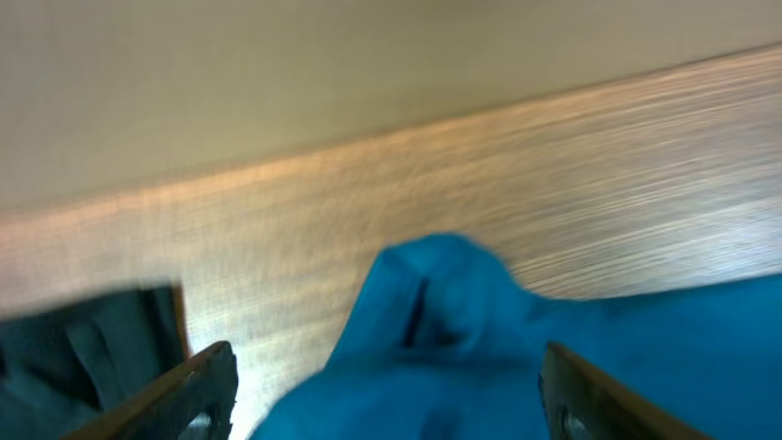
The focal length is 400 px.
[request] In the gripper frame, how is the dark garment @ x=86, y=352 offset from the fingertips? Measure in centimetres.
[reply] Left by 14.0 centimetres / down by 6.2 centimetres / forward by 6.5 centimetres
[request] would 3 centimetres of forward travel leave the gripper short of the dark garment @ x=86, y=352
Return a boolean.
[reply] True
